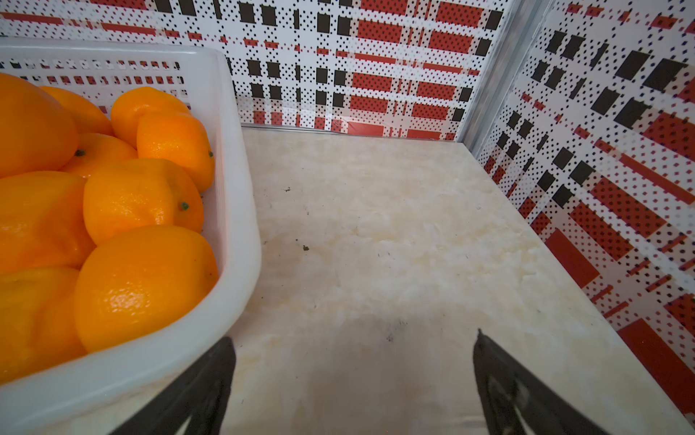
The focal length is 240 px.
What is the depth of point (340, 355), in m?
0.180
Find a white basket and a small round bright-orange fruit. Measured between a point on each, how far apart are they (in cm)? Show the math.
White basket: pixel (100, 70), depth ~ 26.0 cm
Small round bright-orange fruit: pixel (146, 100), depth ~ 23.8 cm
Difference in the image plane ~ 7.8 cm
Depth difference = 26.0 - 23.8 = 2.2 cm
Total distance = sqrt(difference in the image plane**2 + depth difference**2) = sqrt(7.8**2 + 2.2**2) = 8.1 cm
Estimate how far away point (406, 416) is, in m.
0.159
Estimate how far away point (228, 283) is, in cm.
10.6
